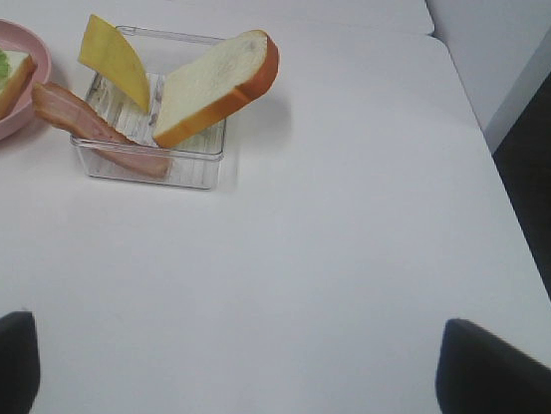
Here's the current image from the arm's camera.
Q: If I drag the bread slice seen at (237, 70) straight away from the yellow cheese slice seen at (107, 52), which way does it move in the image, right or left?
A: right
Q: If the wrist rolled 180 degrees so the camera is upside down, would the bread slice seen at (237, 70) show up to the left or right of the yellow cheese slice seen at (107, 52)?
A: left
